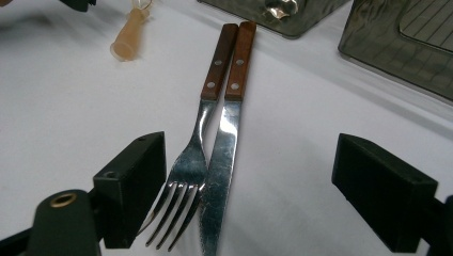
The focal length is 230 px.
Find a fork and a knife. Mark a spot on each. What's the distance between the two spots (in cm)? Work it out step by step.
Fork: pixel (189, 169), depth ≈ 14.1 cm
Knife: pixel (217, 181), depth ≈ 13.5 cm
Gap across the image ≈ 1.8 cm
Depth gap = 14.1 − 13.5 = 0.6 cm
Distance = √(gap across the image² + depth gap²) = √(1.8² + 0.6²) = 1.9 cm
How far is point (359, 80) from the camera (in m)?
0.177
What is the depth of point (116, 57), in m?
0.225
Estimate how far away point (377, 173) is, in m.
0.074
